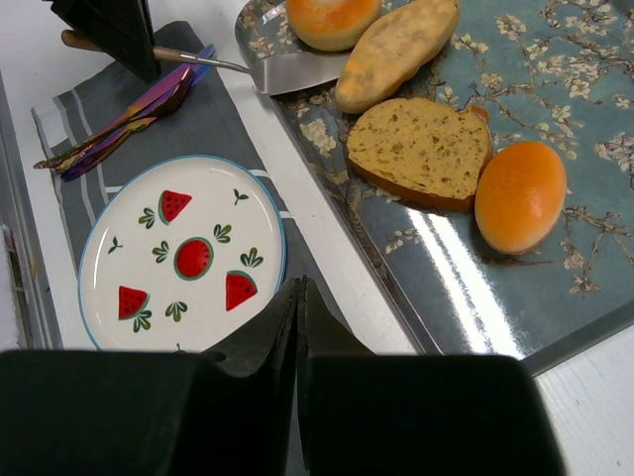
As far as I can tell, the surface at <228, 228> is 35.6cm from the camera.
As far as I can tell, the surface at <459, 175> is 29.8cm from the camera.
As far as I can tell, the surface at <356, 131> is 33.1cm from the camera.
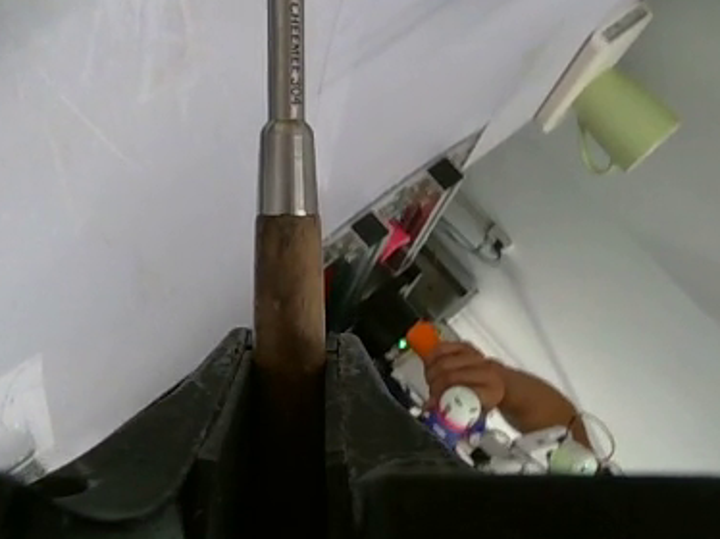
As far as I can tell, the surface at <164, 441> is 8.9cm from the camera.
As far as I can tell, the surface at <101, 339> is 51.9cm from the camera.
As far as I can tell, the surface at <366, 368> is 12.1cm from the camera.
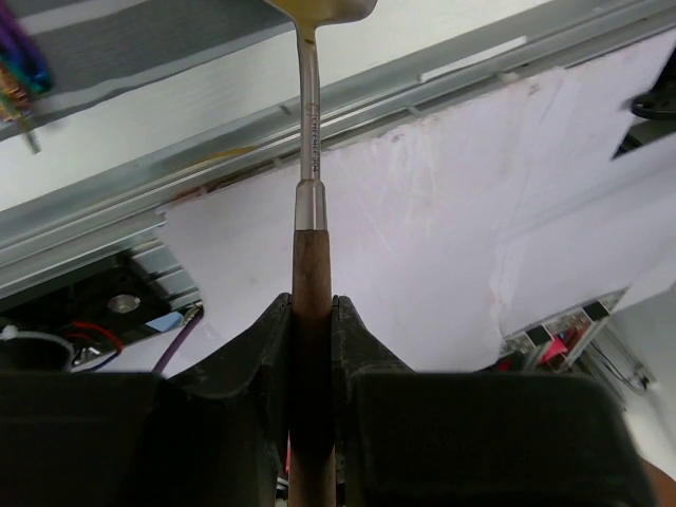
As far as I can tell, the surface at <626, 36> is 27.3cm from the camera.
As far as I can tell, the surface at <421, 105> is 26.3cm from the camera.
As far as I can tell, the surface at <387, 174> is 29.2cm from the camera.
